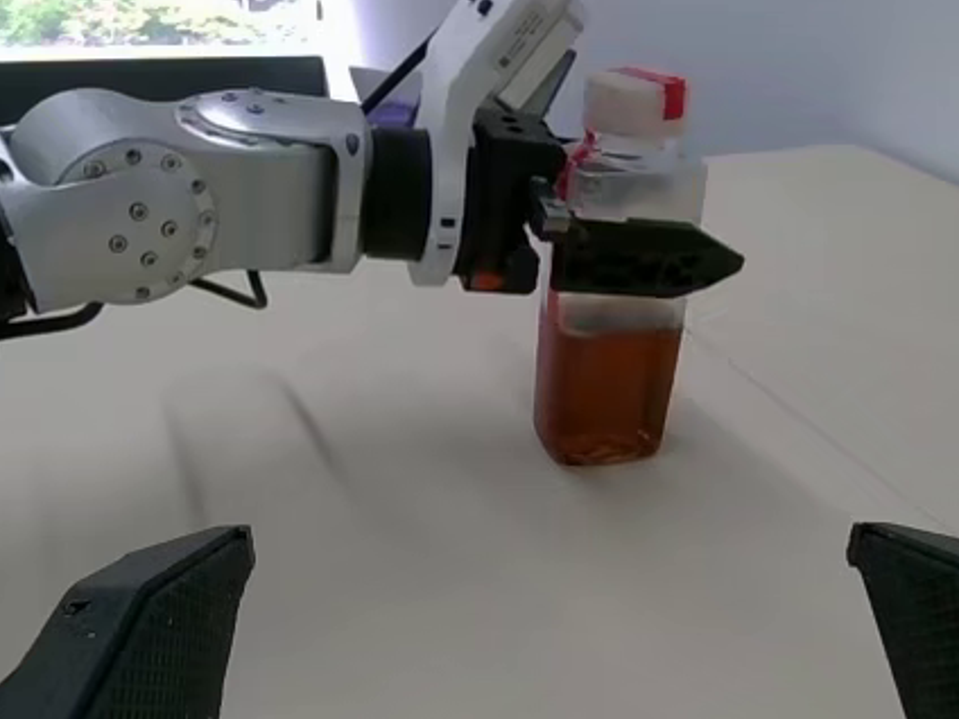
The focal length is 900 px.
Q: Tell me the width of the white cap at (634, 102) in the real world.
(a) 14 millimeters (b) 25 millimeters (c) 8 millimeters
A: b
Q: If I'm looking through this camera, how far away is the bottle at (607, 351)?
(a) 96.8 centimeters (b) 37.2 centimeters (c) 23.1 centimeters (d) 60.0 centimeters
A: b
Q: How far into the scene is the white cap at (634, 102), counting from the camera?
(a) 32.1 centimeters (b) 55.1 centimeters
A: a
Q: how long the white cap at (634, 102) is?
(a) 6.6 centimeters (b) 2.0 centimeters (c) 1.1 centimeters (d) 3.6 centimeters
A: d
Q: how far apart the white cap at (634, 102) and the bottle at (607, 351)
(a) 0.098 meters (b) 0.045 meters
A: a
